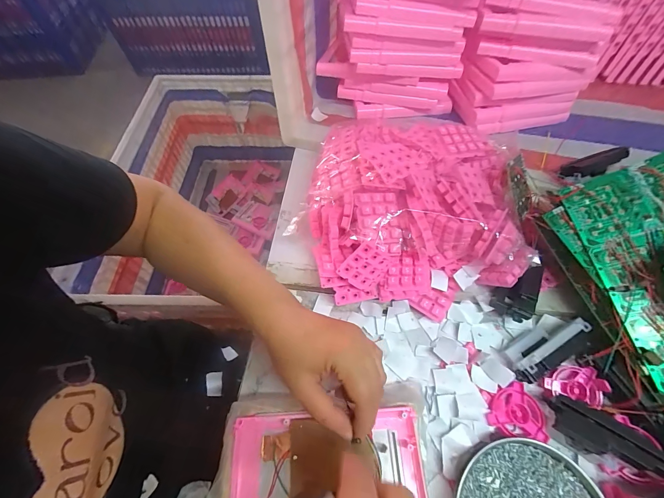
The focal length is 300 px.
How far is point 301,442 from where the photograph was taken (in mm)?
273

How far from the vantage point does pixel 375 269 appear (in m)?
0.345

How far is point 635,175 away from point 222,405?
0.549m

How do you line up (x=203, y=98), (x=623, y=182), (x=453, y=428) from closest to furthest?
(x=453, y=428) → (x=623, y=182) → (x=203, y=98)

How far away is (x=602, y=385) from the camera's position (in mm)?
309

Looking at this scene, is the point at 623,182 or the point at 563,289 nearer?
the point at 623,182

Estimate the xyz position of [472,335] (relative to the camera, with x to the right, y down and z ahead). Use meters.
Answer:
(0.162, 0.099, 0.350)

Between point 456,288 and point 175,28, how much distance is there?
192.1 centimetres

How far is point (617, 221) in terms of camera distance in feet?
1.071

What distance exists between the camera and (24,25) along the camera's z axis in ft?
5.050

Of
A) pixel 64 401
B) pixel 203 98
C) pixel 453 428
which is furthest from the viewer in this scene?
pixel 203 98

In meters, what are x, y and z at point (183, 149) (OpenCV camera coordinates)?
(-0.588, -0.392, 1.199)

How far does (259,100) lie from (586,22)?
938mm

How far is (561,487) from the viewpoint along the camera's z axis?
27.7 cm

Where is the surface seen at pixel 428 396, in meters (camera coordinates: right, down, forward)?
(0.102, 0.155, 0.319)

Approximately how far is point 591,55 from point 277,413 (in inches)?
23.90

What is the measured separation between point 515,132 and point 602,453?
0.435 metres

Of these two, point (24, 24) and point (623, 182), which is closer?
point (623, 182)

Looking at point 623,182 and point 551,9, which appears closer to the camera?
point 623,182

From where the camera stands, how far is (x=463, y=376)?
0.321m

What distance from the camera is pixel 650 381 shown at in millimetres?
291

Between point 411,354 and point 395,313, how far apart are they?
0.160 ft

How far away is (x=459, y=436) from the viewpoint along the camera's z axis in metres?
0.298
